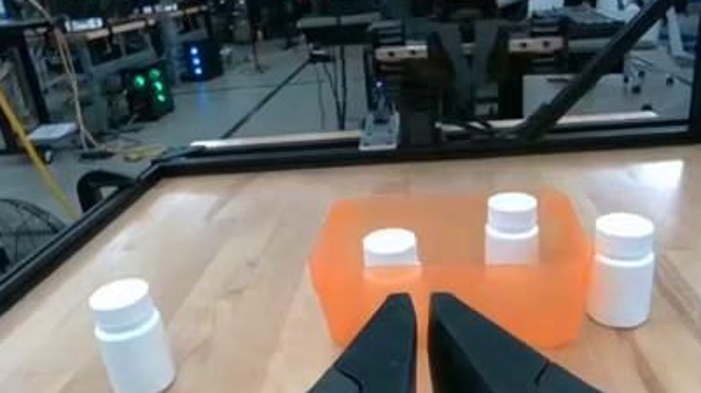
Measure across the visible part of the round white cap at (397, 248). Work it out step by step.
Physical size ~ 3.4 cm
Opposite edges: (364, 248), (416, 248)
Size in pixels = 416 - 364 = 52 px
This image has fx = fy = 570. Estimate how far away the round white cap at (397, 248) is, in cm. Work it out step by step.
Depth = focal length * physical size / size in pixels = 570 * 3.4 / 52 = 37.3 cm
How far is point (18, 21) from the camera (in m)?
3.51
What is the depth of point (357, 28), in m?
1.30
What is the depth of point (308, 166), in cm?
76.4
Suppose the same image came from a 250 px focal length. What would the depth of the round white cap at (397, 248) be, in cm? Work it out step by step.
Depth = focal length * physical size / size in pixels = 250 * 3.4 / 52 = 16.3 cm
